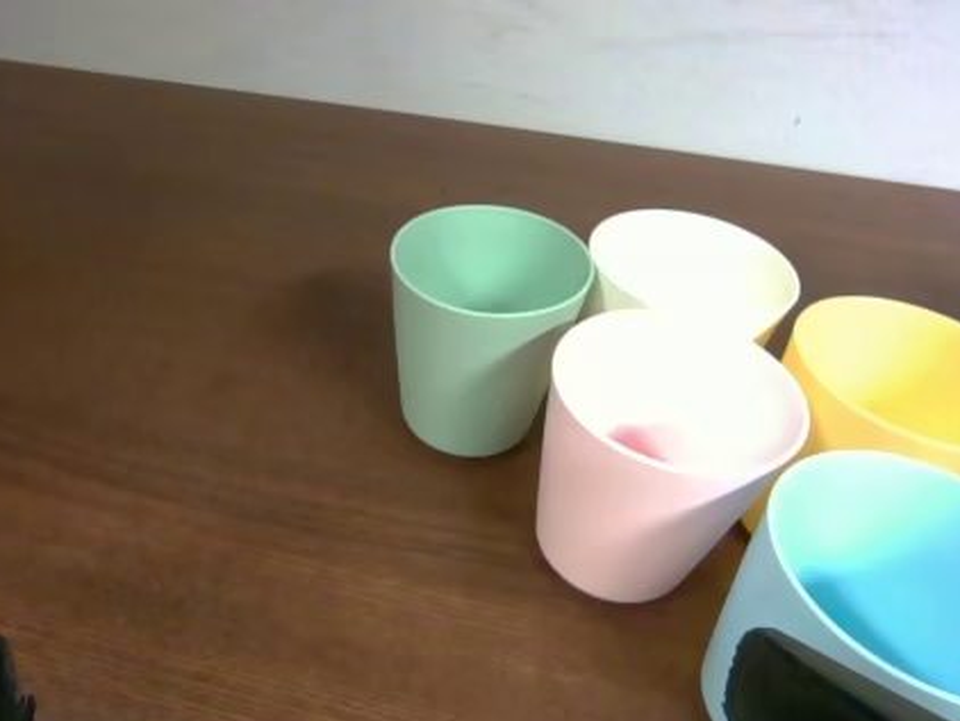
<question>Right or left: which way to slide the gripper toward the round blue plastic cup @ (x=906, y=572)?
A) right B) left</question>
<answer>A</answer>
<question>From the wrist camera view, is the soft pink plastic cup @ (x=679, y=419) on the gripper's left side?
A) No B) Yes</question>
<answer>A</answer>
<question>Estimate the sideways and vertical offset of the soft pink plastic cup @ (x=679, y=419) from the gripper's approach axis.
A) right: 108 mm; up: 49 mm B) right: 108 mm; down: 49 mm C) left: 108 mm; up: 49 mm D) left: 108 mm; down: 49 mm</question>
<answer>B</answer>
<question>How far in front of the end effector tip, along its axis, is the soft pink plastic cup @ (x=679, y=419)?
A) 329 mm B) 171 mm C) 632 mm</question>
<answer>B</answer>
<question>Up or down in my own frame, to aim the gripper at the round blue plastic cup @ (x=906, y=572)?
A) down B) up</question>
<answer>A</answer>
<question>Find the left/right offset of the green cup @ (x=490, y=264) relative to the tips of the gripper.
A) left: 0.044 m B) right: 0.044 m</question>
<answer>B</answer>
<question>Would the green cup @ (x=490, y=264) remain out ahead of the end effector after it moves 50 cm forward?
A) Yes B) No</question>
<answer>B</answer>
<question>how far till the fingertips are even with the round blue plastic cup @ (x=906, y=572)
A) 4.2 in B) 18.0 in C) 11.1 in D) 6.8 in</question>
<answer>A</answer>
